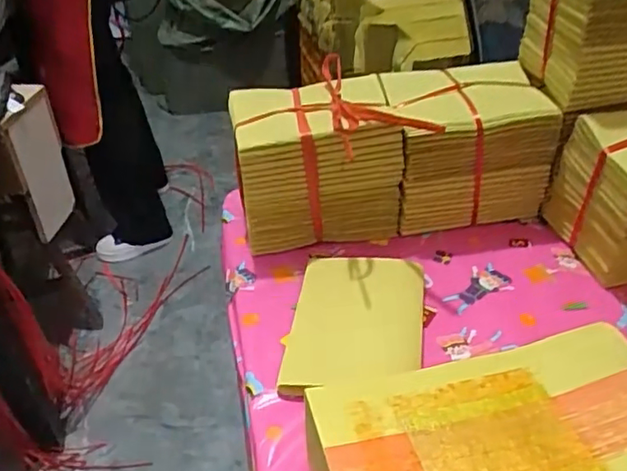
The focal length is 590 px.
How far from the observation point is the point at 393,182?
60.0 cm

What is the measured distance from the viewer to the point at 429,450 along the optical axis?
0.37 m

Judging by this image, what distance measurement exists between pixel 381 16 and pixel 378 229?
1.03m

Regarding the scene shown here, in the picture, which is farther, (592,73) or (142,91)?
(142,91)

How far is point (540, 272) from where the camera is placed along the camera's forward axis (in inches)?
23.62

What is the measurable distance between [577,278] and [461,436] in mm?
279

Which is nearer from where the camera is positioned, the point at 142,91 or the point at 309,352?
the point at 309,352

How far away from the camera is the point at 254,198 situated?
59.0 centimetres

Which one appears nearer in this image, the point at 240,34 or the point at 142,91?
the point at 240,34

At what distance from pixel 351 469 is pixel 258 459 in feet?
0.38

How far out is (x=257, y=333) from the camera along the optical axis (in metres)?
0.55

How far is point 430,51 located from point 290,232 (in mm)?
979

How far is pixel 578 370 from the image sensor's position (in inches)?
16.37

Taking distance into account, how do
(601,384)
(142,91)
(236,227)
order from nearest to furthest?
1. (601,384)
2. (236,227)
3. (142,91)

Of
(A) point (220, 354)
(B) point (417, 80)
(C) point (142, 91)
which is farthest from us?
(C) point (142, 91)

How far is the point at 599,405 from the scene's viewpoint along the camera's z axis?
393 millimetres

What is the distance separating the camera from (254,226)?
61.1 cm

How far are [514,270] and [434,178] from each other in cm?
12.4

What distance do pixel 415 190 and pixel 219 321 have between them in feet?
3.55

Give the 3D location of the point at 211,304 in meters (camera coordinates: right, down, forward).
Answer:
(-0.281, 0.188, 1.624)

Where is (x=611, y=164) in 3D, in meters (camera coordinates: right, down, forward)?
(0.270, -0.065, 0.537)

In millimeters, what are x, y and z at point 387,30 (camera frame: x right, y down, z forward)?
(189, -522, 1506)

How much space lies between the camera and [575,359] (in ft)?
1.39
